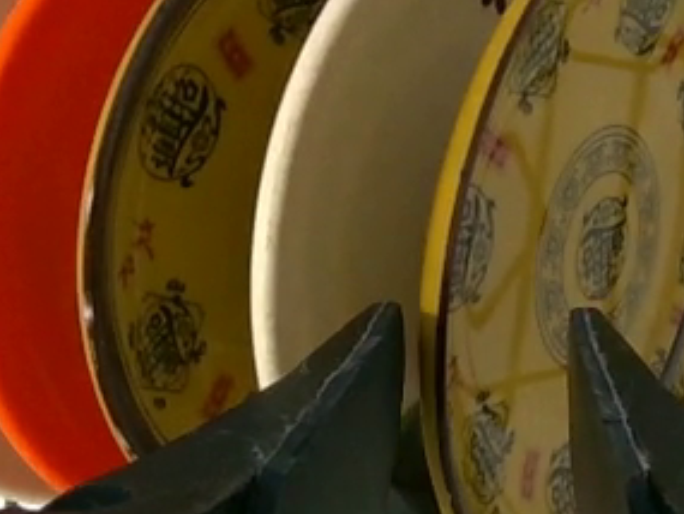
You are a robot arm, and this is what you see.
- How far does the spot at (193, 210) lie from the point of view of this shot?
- 19 centimetres
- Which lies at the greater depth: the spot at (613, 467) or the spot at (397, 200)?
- the spot at (397, 200)
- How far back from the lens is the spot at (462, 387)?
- 16 centimetres
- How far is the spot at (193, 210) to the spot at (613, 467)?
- 11 centimetres
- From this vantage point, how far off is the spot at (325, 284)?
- 16 centimetres
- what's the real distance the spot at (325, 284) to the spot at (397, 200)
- 2 centimetres
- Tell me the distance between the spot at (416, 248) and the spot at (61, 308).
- 7 centimetres
